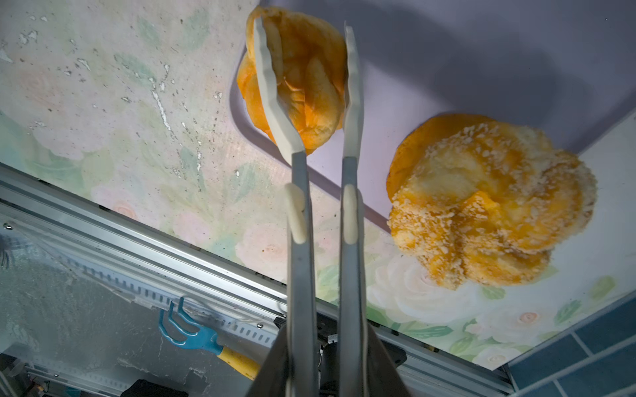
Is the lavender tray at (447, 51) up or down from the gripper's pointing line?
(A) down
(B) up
B

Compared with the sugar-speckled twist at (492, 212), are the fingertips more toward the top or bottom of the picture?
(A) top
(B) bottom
B

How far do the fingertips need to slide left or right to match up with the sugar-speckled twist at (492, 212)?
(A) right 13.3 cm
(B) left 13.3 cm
A

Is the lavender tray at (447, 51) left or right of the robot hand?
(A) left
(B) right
B

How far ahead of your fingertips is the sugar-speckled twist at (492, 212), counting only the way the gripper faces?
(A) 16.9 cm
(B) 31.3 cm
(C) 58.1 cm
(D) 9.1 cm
D

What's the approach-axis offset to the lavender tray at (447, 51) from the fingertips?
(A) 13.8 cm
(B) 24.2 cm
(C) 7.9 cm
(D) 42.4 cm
A

